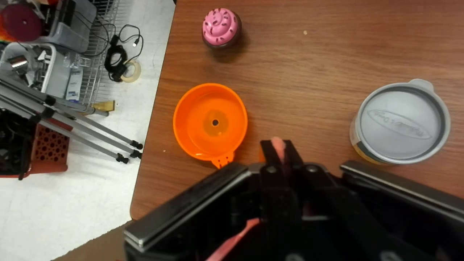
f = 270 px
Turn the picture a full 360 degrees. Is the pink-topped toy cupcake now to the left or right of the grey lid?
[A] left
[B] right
[A]
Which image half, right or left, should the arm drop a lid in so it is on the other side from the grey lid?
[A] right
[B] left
[B]
